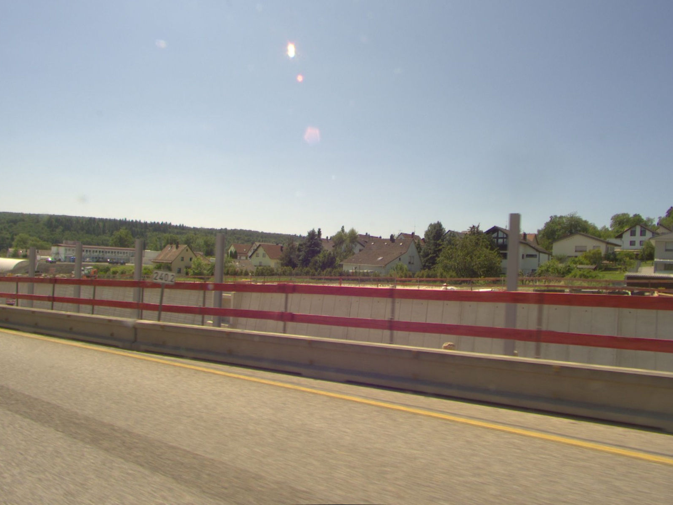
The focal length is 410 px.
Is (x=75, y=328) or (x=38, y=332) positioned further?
(x=38, y=332)

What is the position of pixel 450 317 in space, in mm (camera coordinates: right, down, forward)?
(8923, 4861, 32125)

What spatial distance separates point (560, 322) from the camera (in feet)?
92.2

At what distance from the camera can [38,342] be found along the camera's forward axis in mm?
8063

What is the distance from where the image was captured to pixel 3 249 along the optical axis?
25.6 metres

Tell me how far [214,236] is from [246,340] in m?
28.0

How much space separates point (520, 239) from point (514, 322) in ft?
6.12

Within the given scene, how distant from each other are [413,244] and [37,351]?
7182 cm

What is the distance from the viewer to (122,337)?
7.68 m

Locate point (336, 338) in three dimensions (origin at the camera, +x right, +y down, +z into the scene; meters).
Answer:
(-0.01, 7.43, 36.75)

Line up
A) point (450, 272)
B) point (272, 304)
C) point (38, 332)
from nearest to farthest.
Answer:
point (38, 332)
point (272, 304)
point (450, 272)

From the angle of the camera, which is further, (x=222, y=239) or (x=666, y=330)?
(x=666, y=330)

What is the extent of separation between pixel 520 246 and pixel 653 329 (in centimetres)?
2232

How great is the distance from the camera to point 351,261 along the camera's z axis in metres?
73.9

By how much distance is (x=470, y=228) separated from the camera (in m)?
73.9

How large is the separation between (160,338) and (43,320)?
412cm

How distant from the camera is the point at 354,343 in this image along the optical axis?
35.8 m

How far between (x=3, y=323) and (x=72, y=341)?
3.42 m

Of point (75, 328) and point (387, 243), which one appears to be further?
point (387, 243)

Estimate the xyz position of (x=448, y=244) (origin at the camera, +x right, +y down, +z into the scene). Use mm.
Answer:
(20374, -1463, 75109)

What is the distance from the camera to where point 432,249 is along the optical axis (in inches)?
3101

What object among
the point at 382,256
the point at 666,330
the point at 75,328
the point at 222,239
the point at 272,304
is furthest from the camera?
the point at 382,256

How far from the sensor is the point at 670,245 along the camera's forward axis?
60.2 metres
